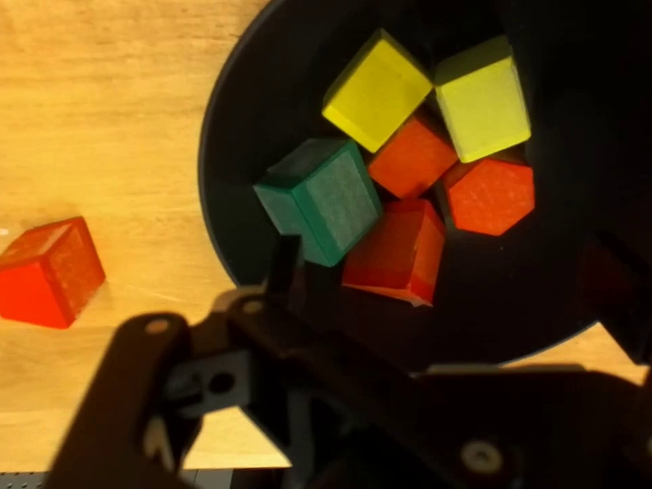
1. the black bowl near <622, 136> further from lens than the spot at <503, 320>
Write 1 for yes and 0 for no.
0
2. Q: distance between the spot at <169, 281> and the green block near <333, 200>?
11.5 cm.
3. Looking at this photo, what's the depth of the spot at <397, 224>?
21.6 cm.
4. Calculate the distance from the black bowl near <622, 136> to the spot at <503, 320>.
8.8 cm.
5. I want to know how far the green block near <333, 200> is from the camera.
19.8 cm.
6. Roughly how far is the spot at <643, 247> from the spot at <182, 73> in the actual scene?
19.7 cm.
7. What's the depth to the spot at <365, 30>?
19.4 cm.
